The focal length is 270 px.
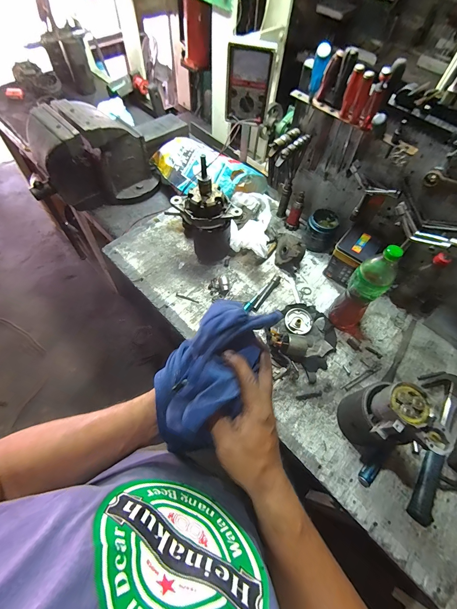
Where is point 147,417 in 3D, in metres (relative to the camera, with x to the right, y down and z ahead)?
(-0.109, 0.153, 0.367)

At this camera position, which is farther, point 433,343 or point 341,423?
point 433,343

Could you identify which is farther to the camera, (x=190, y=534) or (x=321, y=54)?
(x=321, y=54)

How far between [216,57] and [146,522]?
1423 millimetres

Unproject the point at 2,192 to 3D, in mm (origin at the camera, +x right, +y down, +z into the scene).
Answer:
(-1786, -884, 2136)

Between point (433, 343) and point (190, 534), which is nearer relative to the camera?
point (190, 534)

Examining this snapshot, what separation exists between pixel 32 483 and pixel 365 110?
0.843m

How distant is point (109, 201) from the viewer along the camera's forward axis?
963mm

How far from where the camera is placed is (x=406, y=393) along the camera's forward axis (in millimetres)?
466

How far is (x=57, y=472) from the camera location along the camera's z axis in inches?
13.21

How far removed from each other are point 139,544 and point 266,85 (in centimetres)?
93.3

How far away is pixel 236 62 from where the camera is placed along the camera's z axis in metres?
0.690

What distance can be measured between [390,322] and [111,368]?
1.382 meters

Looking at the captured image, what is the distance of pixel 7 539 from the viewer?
0.653 feet

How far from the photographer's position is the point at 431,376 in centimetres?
67.9

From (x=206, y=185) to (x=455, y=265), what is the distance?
25.77 inches

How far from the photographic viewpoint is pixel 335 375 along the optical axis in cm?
67.9

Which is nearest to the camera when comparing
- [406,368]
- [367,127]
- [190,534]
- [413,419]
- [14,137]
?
[190,534]

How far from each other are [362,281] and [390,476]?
421mm

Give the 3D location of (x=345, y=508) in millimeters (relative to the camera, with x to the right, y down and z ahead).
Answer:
(236, 409, 545)

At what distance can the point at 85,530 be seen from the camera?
22.0 cm

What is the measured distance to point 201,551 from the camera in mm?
266

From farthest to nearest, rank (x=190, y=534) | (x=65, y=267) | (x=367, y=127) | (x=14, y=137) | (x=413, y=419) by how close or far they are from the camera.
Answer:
(x=65, y=267) > (x=14, y=137) > (x=367, y=127) > (x=413, y=419) > (x=190, y=534)
